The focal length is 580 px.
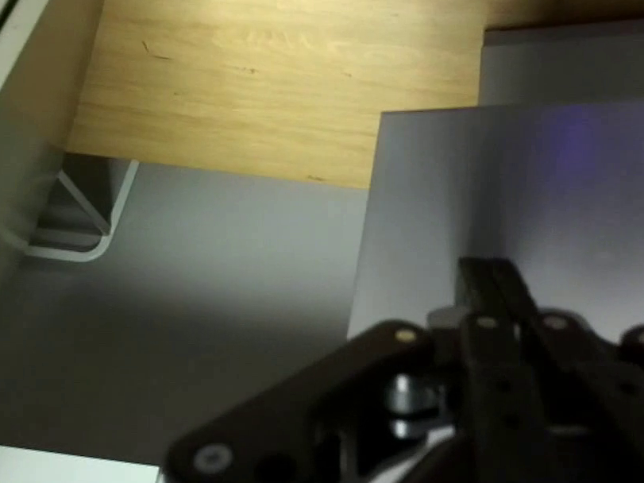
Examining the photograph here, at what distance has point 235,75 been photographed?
0.73 m

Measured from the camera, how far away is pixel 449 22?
597 millimetres

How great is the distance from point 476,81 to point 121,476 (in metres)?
0.76

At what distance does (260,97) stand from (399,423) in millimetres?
684

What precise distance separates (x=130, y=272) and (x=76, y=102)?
0.65 meters

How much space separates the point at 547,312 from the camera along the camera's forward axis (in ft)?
0.44

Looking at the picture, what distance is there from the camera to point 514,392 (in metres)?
0.10

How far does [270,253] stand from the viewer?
52.62 inches

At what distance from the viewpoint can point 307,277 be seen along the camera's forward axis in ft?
4.22

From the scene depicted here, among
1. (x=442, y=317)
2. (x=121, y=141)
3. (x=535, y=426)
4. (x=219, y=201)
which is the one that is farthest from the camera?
(x=219, y=201)

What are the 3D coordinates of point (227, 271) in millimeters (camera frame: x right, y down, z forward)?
(-211, 67, 1336)

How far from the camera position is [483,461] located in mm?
79

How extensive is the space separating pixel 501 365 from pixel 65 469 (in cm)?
96.1

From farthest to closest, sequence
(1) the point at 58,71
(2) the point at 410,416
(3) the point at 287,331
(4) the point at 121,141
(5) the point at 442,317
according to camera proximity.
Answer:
(3) the point at 287,331
(4) the point at 121,141
(1) the point at 58,71
(5) the point at 442,317
(2) the point at 410,416

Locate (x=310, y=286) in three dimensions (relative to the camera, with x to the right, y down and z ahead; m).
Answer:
(-0.024, 0.098, 1.275)

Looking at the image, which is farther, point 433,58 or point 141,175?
point 141,175

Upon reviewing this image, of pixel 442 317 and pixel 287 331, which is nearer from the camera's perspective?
pixel 442 317

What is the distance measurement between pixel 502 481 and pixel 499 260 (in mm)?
103

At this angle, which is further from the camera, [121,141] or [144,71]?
[121,141]

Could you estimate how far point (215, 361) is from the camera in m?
1.24

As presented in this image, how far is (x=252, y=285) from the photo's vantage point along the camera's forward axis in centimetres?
130.5

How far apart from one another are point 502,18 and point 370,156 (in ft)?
0.97

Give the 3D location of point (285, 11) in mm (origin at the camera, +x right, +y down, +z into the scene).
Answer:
(-38, -244, 627)
